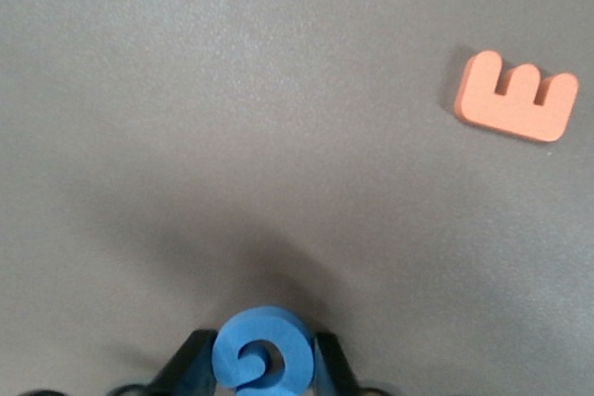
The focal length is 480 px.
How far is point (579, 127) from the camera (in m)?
0.146
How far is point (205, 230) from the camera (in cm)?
15.0
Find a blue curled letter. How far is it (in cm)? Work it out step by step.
Position in the image: (242, 358)
Edge pixels: (213, 365), (311, 354)
Size in the image = √((311 − 213)² + (365 − 354)²) = 99 px
Physical size ≈ 2.9 cm
Distance = focal length × physical size ÷ size in the image = 480 × 2.9 ÷ 99 = 14.1 cm
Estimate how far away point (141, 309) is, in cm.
15.3
